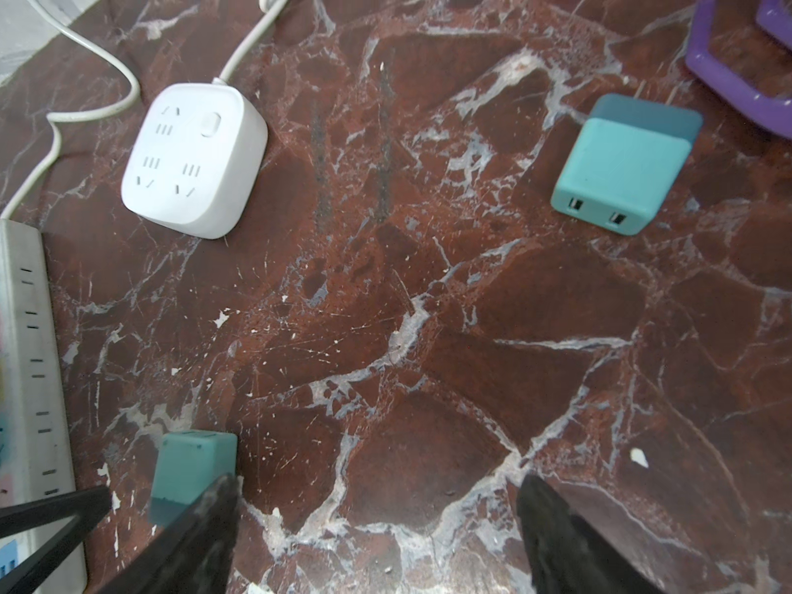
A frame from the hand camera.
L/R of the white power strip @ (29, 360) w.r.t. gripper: left
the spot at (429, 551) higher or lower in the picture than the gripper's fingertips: lower
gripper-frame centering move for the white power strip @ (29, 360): 269 mm to the left, 72 mm down
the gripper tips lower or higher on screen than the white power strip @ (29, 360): lower
